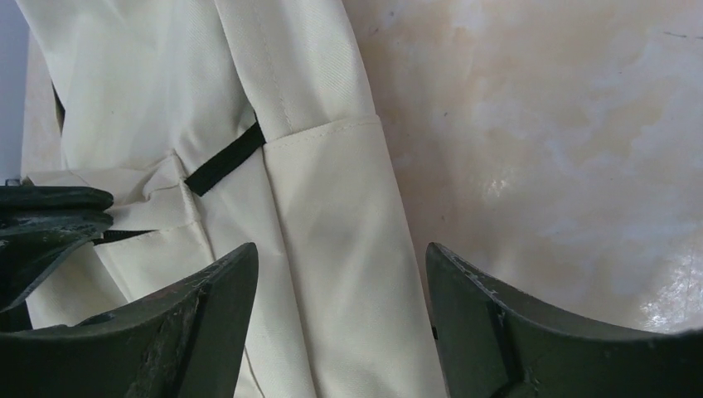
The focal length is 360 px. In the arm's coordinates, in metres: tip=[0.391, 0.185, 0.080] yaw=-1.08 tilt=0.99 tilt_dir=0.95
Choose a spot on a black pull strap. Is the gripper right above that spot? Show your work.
Black pull strap: pixel (240, 149)
Where the gripper would land: (357, 247)
Gap right in the image ≈ -0.049 m
Gap up in the image ≈ 0.043 m
Image right, in the arm's axes = (cos(yaw), sin(yaw)) = (cos(-1.08), sin(-1.08)) = (0.471, -0.882)
Image up, in the arm's axes = (-sin(yaw), cos(yaw)) = (0.882, 0.471)
Move = gap right × image right + gap up × image up = -0.049 × (0.471, -0.882) + 0.043 × (0.882, 0.471) = (0.015, 0.063) m
Goal = tip + move = (0.391, 0.185) + (0.015, 0.063) = (0.406, 0.248) m
Length of the move = √(0.015² + 0.063²) = 0.065 m
Lined up (within 0.02 m)? 0.065 ≥ 0.02, so no
